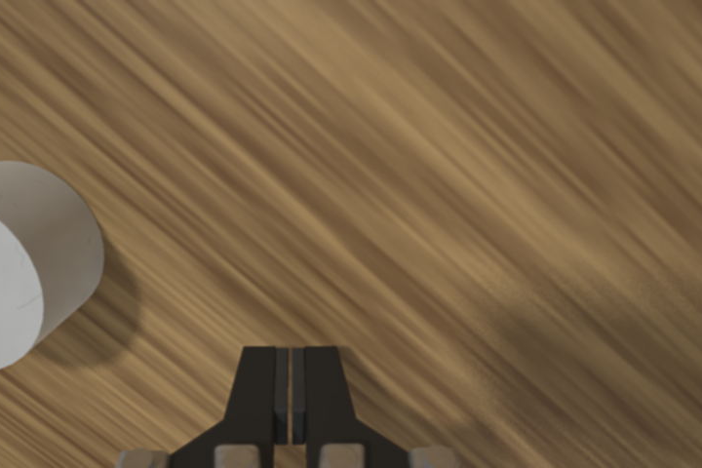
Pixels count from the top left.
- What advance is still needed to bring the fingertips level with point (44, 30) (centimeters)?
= 2.5
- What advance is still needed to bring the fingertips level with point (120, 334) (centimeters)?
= 1.3
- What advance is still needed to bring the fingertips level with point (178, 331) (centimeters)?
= 1.1
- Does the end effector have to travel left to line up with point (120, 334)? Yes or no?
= Yes.
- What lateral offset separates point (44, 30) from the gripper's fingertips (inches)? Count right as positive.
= -1.8
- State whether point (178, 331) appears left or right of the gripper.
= left
